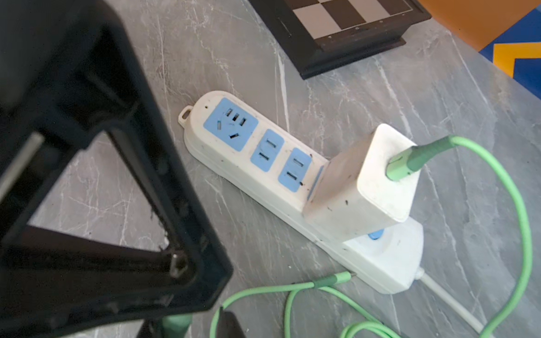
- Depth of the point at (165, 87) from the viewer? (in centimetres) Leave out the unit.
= 26.1
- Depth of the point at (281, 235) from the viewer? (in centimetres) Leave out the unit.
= 25.1
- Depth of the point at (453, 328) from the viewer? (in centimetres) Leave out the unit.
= 27.9
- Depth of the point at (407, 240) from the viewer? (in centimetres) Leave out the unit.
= 25.4
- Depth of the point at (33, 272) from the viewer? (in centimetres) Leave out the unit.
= 6.1
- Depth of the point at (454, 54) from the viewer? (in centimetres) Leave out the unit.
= 43.8
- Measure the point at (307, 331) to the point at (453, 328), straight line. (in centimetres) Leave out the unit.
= 11.6
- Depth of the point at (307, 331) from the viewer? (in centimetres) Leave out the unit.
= 23.2
